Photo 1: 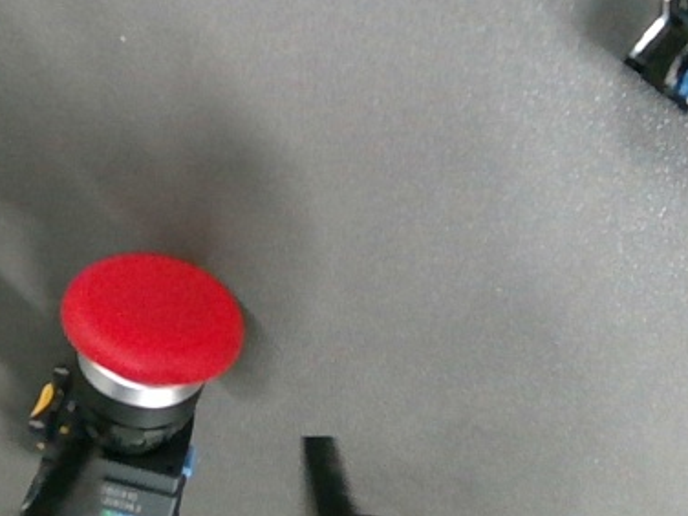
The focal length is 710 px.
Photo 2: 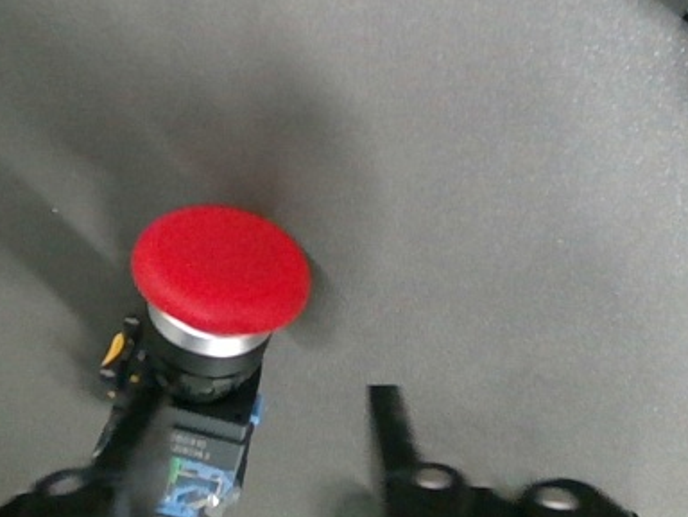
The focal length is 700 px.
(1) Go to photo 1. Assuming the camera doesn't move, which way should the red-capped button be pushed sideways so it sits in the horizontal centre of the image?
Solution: right
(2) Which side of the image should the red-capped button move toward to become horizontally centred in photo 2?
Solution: right
